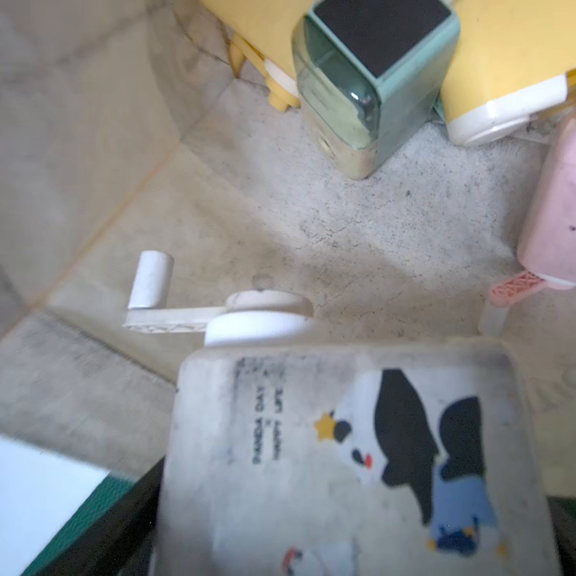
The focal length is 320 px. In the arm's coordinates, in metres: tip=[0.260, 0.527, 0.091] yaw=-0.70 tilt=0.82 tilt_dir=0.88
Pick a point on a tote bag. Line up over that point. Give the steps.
Tote bag: pixel (326, 234)
Spot straight below the gripper: (338, 446)
Gap right in the image ≈ -0.008 m
Gap up in the image ≈ 0.110 m
Image right, in the arm's axes = (cos(yaw), sin(yaw)) = (cos(-0.70), sin(-0.70)) = (0.765, -0.644)
Image up, in the arm's axes = (-sin(yaw), cos(yaw)) = (0.644, 0.765)
Move = gap right · image right + gap up · image up = -0.008 · (0.765, -0.644) + 0.110 · (0.644, 0.765) = (0.065, 0.089) m
New position = tip + move = (0.260, 0.527) + (0.065, 0.089) = (0.325, 0.616) m
Length of the move = √(0.065² + 0.089²) = 0.110 m
Lined up before the move (within 0.02 m)? 0.110 ≥ 0.02, so no
